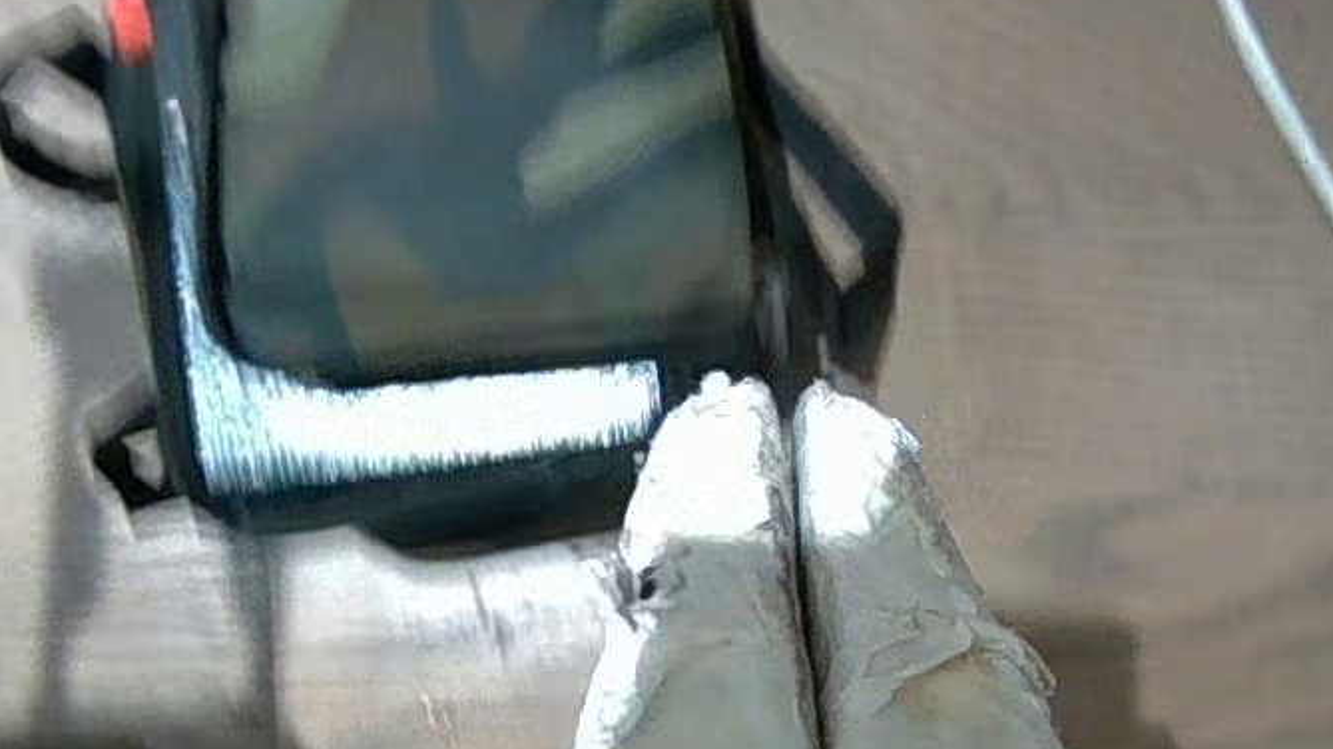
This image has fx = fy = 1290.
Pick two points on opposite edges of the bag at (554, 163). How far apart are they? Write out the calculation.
Physical size ≈ 37.7 cm
Edge pixels: (10, 163), (859, 163)
Size in the image = 859 − 10 = 849 px
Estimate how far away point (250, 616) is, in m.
0.604
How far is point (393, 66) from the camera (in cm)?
42.1
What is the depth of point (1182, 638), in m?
0.587
